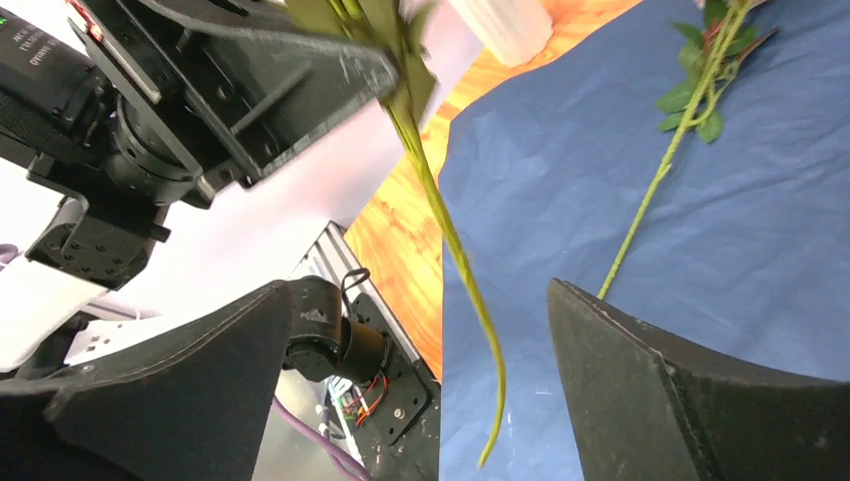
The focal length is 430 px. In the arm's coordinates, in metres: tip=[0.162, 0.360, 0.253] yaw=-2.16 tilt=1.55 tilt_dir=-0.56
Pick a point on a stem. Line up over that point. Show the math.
Stem: at (727, 35)
Spot straight below the gripper: (649, 424)
Gap right in the picture ≈ 0.159 m
Gap up in the picture ≈ 0.276 m
Picture right, in the arm's axes = (cos(yaw), sin(yaw)) = (cos(-2.16), sin(-2.16)) = (-0.556, -0.831)
Picture up, in the arm's axes = (-sin(yaw), cos(yaw)) = (0.831, -0.556)
Move = gap right * picture right + gap up * picture up = 0.159 * (-0.556, -0.831) + 0.276 * (0.831, -0.556) = (0.141, -0.286) m
Target = tip + move = (0.162, 0.360) + (0.141, -0.286) = (0.303, 0.074) m
Distance to move = sqrt(0.141^2 + (-0.286)^2) = 0.319 m
Lined up before moving (within 0.02 m)? 0.319 >= 0.02, so no
